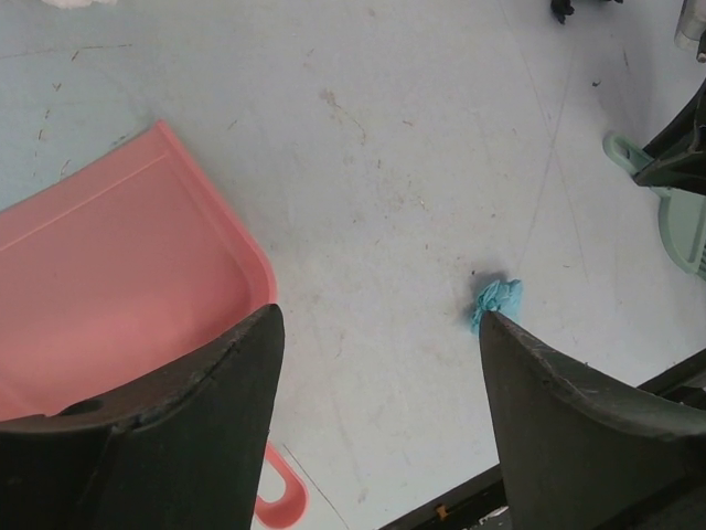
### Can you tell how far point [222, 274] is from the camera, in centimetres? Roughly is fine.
27 centimetres.

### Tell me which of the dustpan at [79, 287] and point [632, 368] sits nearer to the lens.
The dustpan at [79, 287].

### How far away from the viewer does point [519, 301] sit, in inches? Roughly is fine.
13 inches.

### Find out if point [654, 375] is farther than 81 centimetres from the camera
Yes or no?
No.

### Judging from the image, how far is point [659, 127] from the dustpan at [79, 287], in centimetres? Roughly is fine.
46 centimetres.

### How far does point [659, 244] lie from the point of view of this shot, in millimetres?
396 millimetres.

